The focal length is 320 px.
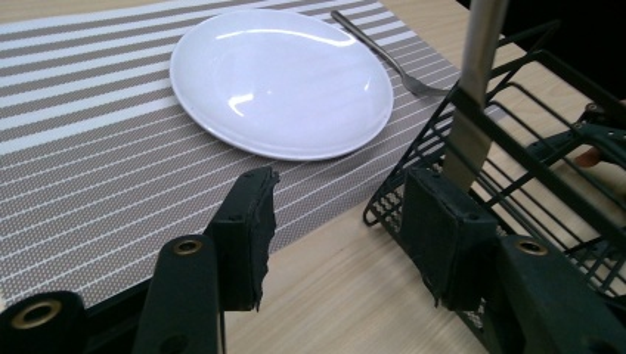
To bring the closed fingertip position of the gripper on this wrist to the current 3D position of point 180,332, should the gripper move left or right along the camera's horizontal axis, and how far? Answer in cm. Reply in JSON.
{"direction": "left", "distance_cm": 3.0}

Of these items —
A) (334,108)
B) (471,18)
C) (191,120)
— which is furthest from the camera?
(334,108)

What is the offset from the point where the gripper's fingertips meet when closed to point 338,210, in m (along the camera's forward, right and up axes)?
(0.127, 0.010, -0.017)

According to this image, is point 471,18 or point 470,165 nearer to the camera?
point 471,18

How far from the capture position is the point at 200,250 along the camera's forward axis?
0.070 metres

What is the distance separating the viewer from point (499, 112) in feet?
1.145

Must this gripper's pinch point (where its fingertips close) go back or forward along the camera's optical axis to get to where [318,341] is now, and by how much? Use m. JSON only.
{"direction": "forward", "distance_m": 0.075}

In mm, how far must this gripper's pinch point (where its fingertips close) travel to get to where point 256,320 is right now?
115

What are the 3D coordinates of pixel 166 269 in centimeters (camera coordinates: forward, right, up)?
(6.4, -2.9, -1.8)

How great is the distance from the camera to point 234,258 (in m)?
0.076

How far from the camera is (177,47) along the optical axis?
279mm

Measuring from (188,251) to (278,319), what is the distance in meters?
0.139

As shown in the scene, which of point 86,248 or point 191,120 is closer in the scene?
point 86,248

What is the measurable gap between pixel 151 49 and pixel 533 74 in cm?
45.3

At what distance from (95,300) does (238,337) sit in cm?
8.2

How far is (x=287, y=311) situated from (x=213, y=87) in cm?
19.5

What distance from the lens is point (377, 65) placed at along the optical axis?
32.5 centimetres

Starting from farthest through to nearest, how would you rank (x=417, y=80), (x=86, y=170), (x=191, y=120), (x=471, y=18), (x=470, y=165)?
(x=417, y=80), (x=191, y=120), (x=86, y=170), (x=470, y=165), (x=471, y=18)

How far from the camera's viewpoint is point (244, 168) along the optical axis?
0.245m

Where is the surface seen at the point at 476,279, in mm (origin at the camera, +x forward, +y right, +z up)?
(77, 39, -25)

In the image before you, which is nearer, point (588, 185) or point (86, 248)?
point (86, 248)

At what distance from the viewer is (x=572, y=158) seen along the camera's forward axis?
1.058 feet

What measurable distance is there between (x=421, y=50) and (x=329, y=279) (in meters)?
0.310

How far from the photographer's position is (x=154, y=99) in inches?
10.47

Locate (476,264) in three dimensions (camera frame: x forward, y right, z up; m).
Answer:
(0.076, 0.039, -0.021)

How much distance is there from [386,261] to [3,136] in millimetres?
281

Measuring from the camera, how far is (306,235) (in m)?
0.224
